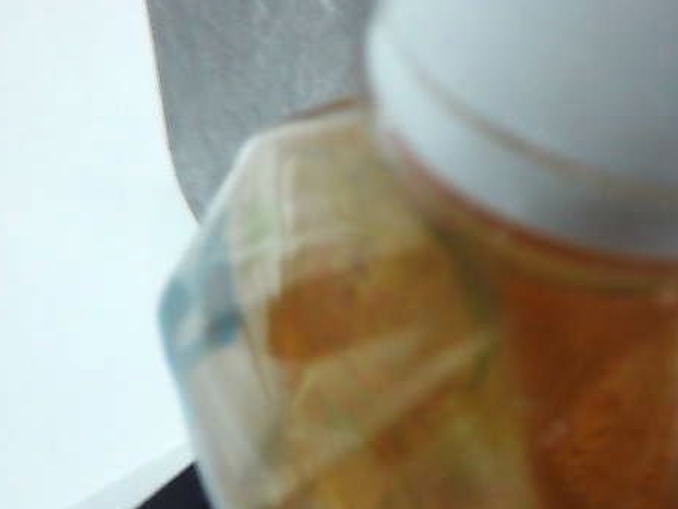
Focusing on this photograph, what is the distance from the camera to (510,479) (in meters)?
0.13

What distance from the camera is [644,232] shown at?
0.884 ft

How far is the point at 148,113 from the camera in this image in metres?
0.68

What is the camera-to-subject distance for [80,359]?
82.3cm

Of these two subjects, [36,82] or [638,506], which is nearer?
[638,506]

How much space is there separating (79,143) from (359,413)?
58.3 centimetres

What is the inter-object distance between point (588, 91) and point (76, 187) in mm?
560

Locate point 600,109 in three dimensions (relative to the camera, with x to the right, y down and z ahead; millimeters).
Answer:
(106, -59, 271)

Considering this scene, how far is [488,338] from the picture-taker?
23.4 cm

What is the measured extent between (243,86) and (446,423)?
1.495 feet

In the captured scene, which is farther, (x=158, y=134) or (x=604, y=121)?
(x=158, y=134)

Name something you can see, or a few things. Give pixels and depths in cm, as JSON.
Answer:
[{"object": "bottle", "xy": [514, 413], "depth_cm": 19.9}]

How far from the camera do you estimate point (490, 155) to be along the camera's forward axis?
0.30m

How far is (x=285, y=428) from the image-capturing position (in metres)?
0.15

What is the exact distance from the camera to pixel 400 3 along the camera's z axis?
1.043 ft

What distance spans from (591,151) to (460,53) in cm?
7.2

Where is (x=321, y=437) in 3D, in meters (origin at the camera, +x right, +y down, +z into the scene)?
(-0.004, 0.039, 0.147)

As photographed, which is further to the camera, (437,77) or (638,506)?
(437,77)
